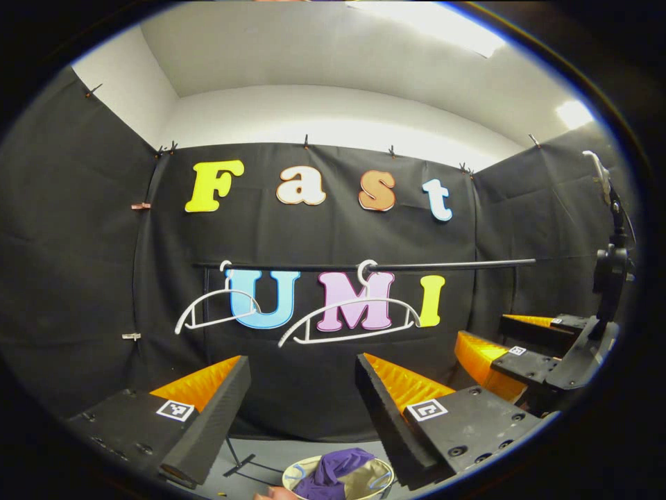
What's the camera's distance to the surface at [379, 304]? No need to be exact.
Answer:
983 mm.
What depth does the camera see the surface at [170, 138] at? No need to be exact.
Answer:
1177 mm.
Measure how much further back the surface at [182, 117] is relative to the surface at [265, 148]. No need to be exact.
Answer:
207 mm.
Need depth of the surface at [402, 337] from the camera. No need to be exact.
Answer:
976 mm.
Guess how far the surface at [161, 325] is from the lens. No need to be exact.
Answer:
749 mm.
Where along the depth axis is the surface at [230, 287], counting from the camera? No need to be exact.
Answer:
862 mm.
